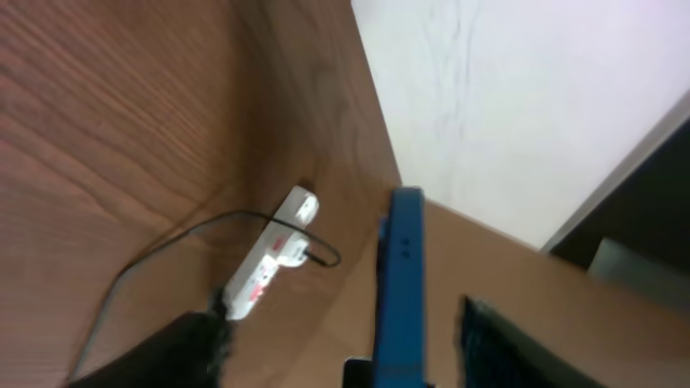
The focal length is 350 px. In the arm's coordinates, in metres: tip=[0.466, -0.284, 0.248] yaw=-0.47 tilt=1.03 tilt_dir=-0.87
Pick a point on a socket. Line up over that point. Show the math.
Socket: pixel (270, 264)
Spot straight below the gripper: left of the picture
Error right in the picture ≈ 0.134 m
Error up in the picture ≈ -0.331 m
Picture right, in the arm's axes = (cos(yaw), sin(yaw)) = (cos(-0.47), sin(-0.47)) = (0.892, -0.453)
Picture up, in the arm's axes = (-sin(yaw), cos(yaw)) = (0.453, 0.892)
Move = error right · picture right + error up · picture up = 0.134 · (0.892, -0.453) + (-0.331) · (0.453, 0.892) = (-0.030, -0.356) m
Goal = tip + move = (0.466, -0.284) + (-0.030, -0.356) = (0.436, -0.640) m
Length of the move = √((-0.030)² + (-0.356)²) = 0.357 m
Lined up before moving (within 0.02 m)? 0.357 ≥ 0.02, so no
